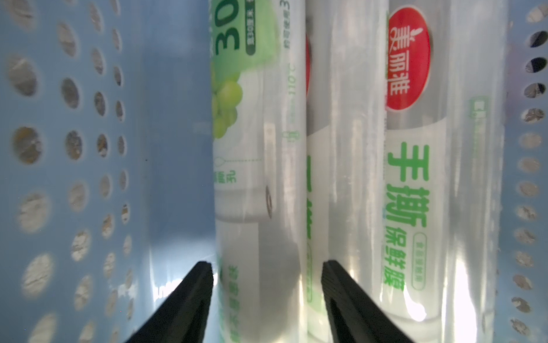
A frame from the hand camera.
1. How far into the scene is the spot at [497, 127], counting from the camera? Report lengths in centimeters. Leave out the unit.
11.5
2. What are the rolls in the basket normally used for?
They are cling film, used to cover or wrap food to keep it fresh.
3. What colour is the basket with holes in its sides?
Light blue.
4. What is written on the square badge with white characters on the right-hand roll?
The badge is oval, not square; it reads 美丽雅.
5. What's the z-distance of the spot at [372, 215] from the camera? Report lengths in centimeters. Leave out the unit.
10.2
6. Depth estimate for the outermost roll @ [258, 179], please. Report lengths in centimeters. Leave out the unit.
8.6
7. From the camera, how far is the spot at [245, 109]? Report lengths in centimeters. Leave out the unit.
8.3
